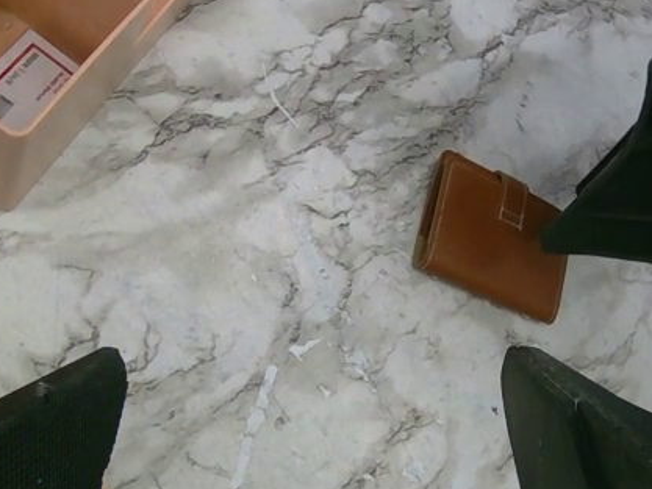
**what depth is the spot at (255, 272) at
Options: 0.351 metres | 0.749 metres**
0.351 metres

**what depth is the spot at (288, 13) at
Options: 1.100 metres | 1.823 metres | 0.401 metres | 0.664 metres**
0.401 metres

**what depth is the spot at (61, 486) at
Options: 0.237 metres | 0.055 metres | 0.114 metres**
0.114 metres

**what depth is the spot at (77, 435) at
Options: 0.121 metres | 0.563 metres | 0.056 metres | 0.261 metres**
0.121 metres

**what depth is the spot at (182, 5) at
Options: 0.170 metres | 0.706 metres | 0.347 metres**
0.347 metres

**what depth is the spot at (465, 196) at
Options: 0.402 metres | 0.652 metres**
0.402 metres

